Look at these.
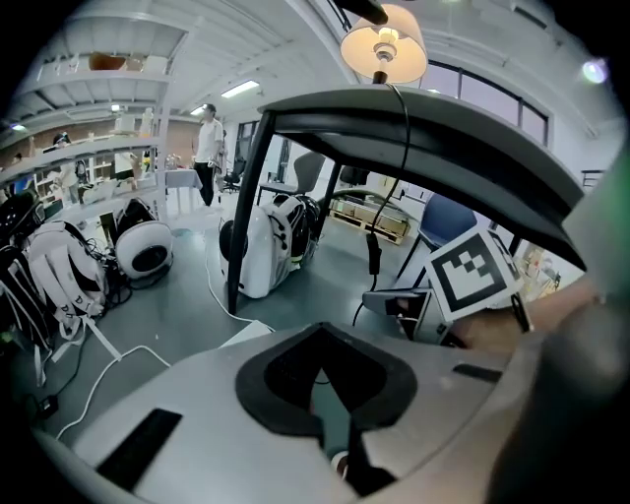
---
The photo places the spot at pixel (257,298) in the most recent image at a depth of 67.1 centimeters.
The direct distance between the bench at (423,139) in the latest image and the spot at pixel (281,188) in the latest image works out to 118.0 centimeters.
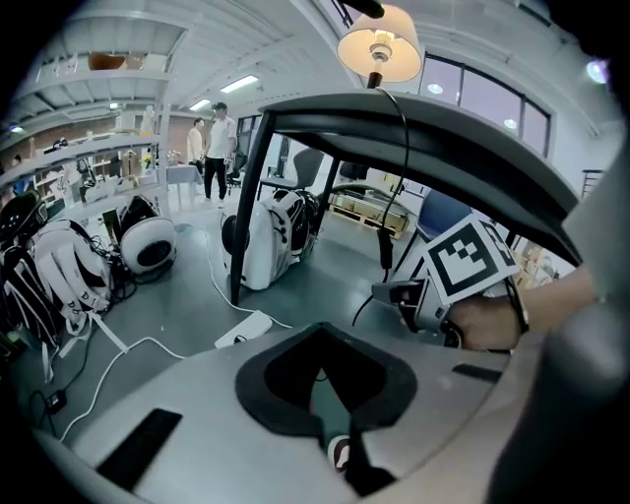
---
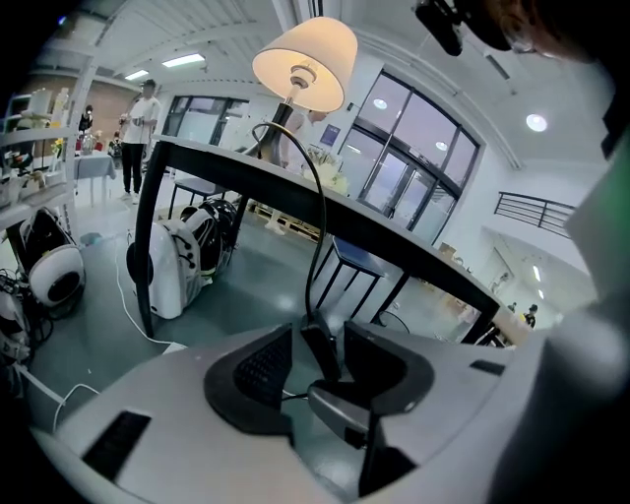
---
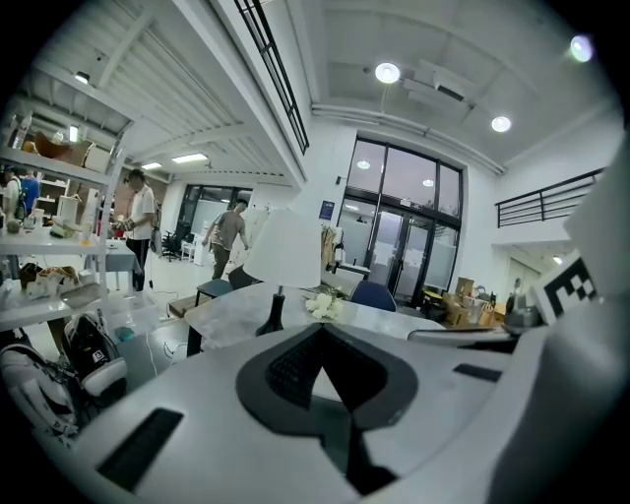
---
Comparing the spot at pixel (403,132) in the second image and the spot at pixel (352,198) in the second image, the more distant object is the spot at pixel (352,198) in the second image.
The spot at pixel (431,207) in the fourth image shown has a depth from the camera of 343.8 centimeters.
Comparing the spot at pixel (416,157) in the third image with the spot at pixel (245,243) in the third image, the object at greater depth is the spot at pixel (416,157) in the third image.
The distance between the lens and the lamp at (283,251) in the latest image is 33.3 centimeters.
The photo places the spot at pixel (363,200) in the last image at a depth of 367.2 centimeters.
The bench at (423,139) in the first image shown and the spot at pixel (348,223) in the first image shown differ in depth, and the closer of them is the bench at (423,139) in the first image shown.
